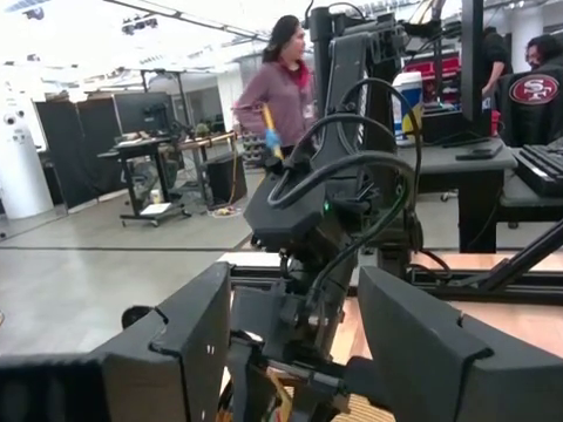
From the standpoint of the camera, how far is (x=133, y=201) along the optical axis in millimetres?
4369

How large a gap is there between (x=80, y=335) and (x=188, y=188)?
9.073ft

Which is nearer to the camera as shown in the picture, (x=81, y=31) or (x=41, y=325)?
(x=41, y=325)

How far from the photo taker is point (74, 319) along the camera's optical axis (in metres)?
2.478

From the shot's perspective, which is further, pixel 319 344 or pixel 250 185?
pixel 250 185

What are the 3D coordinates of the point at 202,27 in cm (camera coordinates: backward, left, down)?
(-515.7, 108.9, -251.4)

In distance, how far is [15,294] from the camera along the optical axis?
2.961 meters

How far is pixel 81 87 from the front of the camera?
5084mm

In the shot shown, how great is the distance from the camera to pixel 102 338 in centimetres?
221.9

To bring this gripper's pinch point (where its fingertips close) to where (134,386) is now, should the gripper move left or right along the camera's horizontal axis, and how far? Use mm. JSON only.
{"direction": "left", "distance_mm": 22}

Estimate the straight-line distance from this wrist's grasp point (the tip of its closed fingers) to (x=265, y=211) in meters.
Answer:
0.184

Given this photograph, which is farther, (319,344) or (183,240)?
(183,240)

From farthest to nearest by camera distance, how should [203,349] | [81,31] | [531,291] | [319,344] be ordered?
[81,31], [531,291], [319,344], [203,349]

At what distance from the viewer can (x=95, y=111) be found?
4.869m

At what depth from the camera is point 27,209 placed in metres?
5.000

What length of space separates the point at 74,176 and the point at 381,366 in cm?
559.4

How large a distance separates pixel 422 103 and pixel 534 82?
1781 millimetres

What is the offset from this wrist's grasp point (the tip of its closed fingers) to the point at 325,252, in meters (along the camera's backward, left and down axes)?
(-0.188, -0.029, 0.012)

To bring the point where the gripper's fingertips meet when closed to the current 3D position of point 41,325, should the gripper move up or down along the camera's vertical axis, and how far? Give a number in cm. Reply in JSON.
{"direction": "down", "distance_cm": 74.5}

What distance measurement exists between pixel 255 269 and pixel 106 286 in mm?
2545

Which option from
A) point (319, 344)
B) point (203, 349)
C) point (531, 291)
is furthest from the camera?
point (531, 291)

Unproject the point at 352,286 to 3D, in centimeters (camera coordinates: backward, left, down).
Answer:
(-63.2, -11.6, 12.5)

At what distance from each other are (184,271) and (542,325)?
2752mm

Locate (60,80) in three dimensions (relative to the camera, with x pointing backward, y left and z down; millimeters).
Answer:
(-4966, 2981, -1763)

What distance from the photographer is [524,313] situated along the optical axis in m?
0.542

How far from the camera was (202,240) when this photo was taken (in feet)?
11.715

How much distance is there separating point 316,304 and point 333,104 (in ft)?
0.813
